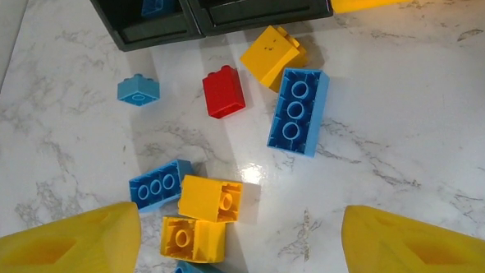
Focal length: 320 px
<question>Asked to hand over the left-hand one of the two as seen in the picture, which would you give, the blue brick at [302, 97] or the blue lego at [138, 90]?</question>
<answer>the blue lego</answer>
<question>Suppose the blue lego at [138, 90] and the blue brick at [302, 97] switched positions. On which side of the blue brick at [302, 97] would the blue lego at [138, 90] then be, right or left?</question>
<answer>right</answer>
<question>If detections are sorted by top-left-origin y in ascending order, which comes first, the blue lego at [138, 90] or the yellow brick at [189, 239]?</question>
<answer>the blue lego</answer>
